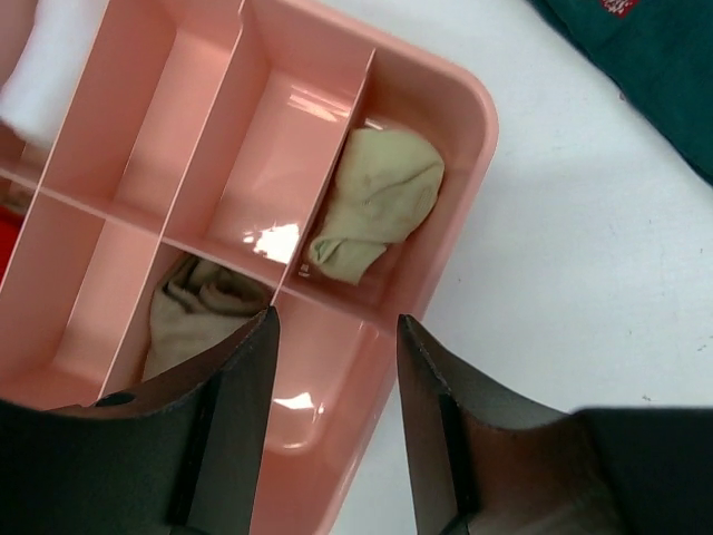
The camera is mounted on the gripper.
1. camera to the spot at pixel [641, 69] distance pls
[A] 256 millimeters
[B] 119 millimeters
A
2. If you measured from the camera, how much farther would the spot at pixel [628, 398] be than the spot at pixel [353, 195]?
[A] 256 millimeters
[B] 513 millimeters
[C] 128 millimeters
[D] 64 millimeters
D
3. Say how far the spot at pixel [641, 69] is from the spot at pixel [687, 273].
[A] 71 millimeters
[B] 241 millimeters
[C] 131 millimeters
C
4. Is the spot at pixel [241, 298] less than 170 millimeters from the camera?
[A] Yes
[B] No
B
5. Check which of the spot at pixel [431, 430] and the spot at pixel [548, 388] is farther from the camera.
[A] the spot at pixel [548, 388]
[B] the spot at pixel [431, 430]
A
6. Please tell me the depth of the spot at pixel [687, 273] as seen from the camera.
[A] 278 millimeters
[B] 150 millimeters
A
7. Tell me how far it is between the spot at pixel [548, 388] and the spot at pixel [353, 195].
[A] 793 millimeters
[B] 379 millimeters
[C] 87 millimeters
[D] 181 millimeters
D
